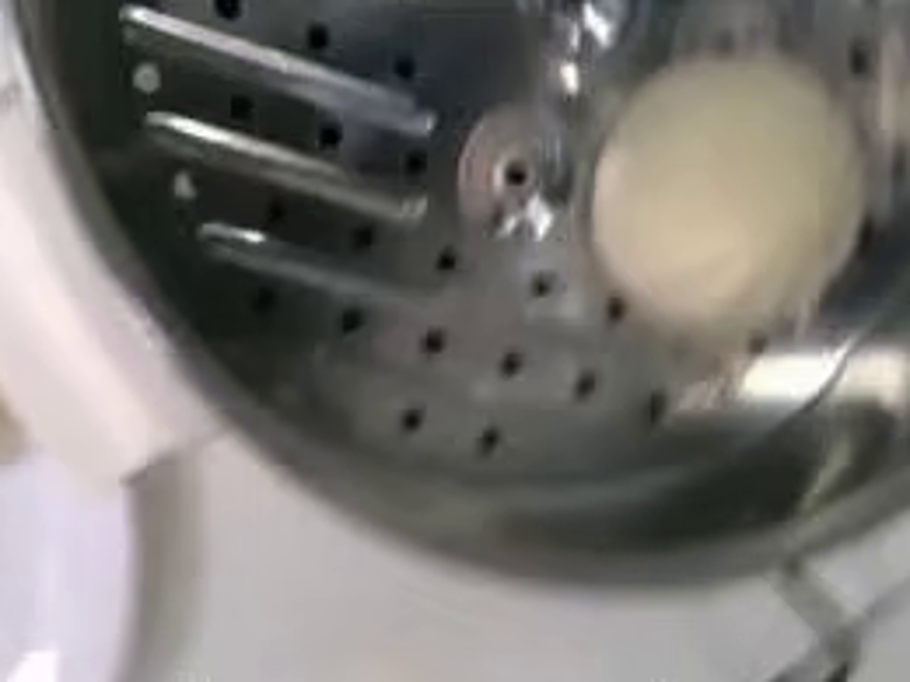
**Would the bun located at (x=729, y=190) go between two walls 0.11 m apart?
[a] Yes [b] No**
a

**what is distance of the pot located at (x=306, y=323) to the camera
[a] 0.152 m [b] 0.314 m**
b

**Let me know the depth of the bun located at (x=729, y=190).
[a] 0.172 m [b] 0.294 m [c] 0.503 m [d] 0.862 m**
b

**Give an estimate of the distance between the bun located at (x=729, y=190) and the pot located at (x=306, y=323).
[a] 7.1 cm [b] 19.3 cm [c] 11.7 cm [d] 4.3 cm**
c

